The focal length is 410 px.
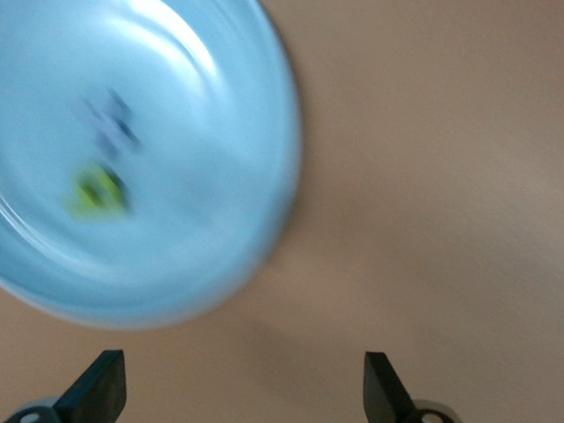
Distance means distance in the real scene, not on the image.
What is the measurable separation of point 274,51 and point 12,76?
13.8 cm

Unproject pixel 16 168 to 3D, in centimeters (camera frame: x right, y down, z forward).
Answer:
(-14.5, -2.3, 21.5)

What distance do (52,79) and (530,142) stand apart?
23.9cm

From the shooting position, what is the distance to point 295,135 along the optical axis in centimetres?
20.4

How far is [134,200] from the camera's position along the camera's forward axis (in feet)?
0.70

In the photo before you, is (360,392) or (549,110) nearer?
(549,110)

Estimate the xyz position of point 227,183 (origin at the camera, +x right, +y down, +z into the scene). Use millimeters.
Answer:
(-28, -14, 206)

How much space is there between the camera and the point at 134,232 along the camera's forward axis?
8.59 inches

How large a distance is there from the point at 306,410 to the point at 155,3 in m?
0.24

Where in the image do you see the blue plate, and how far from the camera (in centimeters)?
(245, 92), 19.3 centimeters

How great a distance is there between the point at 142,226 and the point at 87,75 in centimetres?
8.1

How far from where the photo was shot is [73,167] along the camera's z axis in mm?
213

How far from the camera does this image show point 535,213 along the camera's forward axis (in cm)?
20.7

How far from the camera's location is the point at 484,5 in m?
0.18

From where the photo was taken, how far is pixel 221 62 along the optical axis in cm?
19.3

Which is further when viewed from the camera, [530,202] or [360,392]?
[360,392]

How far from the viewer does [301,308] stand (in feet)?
0.75
